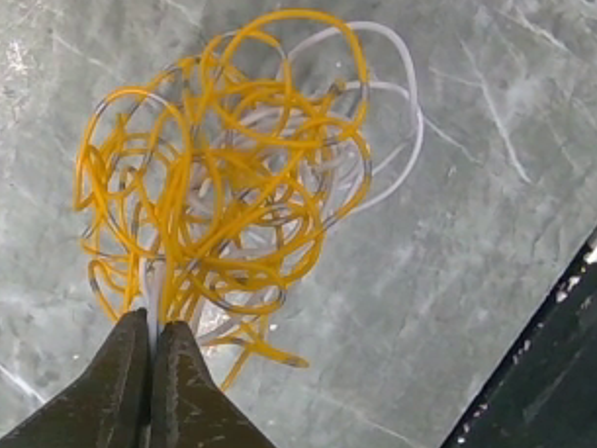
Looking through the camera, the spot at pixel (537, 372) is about twenty-nine centimetres away.
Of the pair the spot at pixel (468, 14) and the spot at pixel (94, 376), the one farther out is the spot at pixel (468, 14).
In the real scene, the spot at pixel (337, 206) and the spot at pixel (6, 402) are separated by fourteen centimetres, point to point.
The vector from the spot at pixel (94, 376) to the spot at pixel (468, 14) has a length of eighteen centimetres.
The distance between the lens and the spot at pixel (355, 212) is twenty-six centimetres.
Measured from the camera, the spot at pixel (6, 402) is twenty-seven centimetres away.
